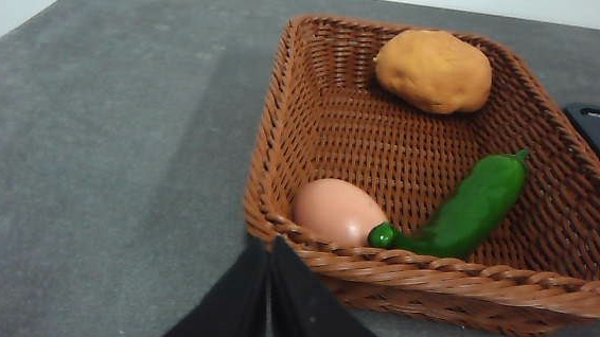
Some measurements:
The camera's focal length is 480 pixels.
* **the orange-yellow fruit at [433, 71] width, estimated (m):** 0.06
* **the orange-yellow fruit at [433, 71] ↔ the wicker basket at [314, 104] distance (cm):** 9
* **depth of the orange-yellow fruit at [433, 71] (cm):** 37
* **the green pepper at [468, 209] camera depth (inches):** 10
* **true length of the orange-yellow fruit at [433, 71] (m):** 0.09
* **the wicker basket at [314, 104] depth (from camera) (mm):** 387
